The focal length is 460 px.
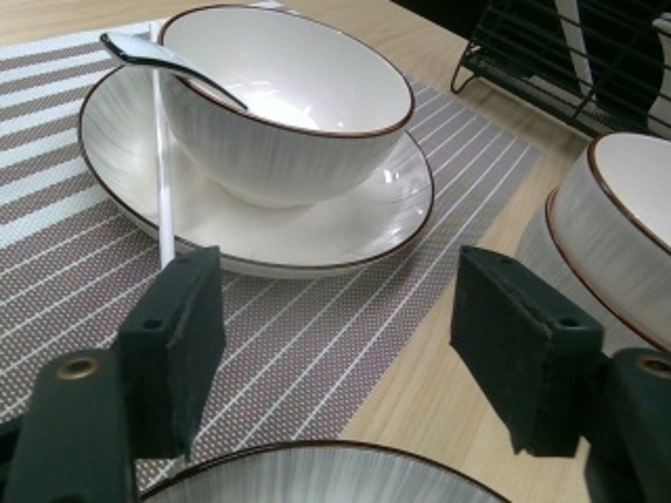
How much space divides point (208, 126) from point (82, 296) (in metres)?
0.084

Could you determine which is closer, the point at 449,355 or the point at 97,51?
the point at 449,355

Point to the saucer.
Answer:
[323,225]

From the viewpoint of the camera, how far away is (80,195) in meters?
0.207

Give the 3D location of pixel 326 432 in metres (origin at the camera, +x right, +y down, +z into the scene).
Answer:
(-0.004, 0.068, 0.170)

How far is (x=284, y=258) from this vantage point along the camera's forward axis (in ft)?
0.687

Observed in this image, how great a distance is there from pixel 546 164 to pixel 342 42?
0.222 meters

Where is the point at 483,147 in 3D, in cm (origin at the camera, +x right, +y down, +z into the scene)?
(11.6, -8.2, 37.1)

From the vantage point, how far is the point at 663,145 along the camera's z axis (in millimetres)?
222

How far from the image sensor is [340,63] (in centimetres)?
24.5

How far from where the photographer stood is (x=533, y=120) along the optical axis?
440mm

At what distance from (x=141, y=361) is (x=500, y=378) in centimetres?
6.2

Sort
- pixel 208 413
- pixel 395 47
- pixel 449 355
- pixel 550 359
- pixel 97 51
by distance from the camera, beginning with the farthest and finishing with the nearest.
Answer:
pixel 395 47 > pixel 97 51 > pixel 449 355 > pixel 208 413 > pixel 550 359

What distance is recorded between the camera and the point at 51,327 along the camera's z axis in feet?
0.529

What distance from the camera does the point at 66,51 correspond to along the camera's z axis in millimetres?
286

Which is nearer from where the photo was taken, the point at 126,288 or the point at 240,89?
the point at 126,288

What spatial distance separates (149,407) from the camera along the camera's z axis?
0.216 feet

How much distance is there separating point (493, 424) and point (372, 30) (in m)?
0.419
